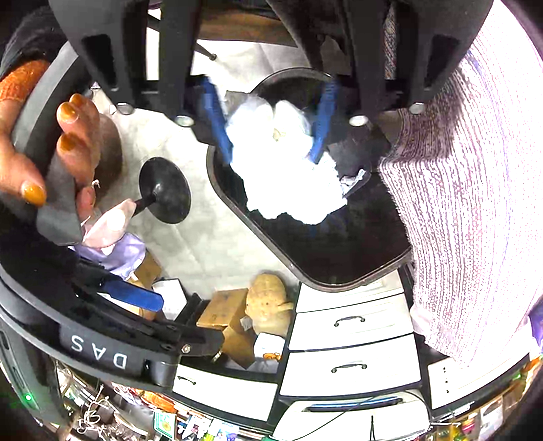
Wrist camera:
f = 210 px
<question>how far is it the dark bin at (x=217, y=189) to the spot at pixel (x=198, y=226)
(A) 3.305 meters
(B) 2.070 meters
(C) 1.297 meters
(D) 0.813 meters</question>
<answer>(D) 0.813 meters</answer>
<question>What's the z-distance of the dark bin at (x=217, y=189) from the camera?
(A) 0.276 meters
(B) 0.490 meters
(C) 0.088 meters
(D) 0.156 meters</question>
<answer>(A) 0.276 meters</answer>
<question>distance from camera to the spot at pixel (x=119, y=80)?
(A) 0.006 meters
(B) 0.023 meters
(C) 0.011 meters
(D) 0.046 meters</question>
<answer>(D) 0.046 meters</answer>
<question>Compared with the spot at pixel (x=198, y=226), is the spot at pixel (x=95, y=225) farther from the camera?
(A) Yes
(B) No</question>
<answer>(B) No</answer>
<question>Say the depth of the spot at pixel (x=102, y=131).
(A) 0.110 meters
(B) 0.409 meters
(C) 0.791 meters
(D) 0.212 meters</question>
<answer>(C) 0.791 meters</answer>
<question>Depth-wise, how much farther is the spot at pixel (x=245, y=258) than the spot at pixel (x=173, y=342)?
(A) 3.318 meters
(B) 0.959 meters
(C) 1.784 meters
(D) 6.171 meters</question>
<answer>(B) 0.959 meters</answer>
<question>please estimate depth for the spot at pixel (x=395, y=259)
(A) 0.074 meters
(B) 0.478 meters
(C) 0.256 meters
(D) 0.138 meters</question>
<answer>(C) 0.256 meters</answer>
